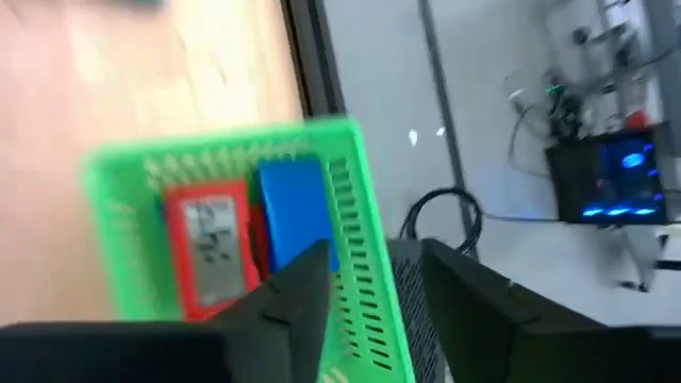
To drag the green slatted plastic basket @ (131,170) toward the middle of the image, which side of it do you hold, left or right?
Right
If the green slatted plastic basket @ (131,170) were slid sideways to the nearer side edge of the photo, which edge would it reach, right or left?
Left
